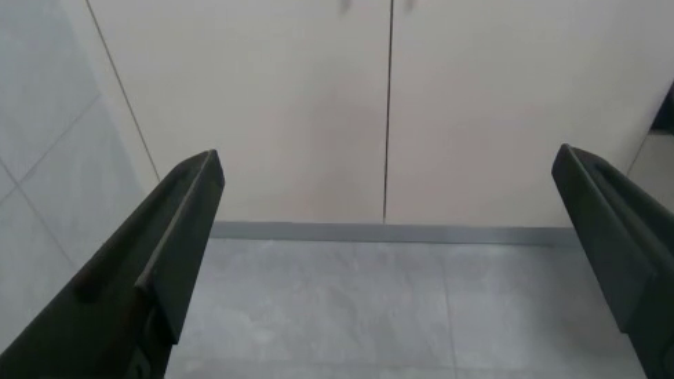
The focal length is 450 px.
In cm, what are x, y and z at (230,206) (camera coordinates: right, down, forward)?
(-20.0, 3.0, 85.4)

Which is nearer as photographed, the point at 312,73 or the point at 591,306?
the point at 312,73

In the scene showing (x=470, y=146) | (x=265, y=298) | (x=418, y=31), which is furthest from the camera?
(x=265, y=298)

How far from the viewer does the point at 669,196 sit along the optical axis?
0.768 m

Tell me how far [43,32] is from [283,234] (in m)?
0.573

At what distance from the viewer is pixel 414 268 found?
0.923 m

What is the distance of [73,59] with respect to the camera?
61.1cm

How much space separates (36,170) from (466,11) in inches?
22.37

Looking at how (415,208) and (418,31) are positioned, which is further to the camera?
(415,208)

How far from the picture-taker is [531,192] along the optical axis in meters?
0.784

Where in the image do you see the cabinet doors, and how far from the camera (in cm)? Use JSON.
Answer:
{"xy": [381, 68], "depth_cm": 62.8}

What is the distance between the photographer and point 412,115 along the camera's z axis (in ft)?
2.238

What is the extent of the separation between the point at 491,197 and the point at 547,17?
0.340 metres

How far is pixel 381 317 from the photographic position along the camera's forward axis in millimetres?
851

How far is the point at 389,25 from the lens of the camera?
1.911 feet

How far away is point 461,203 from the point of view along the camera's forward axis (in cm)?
81.8

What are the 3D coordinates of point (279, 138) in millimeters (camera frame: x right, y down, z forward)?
(-94, -84, 731)

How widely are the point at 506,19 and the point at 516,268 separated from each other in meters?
0.537
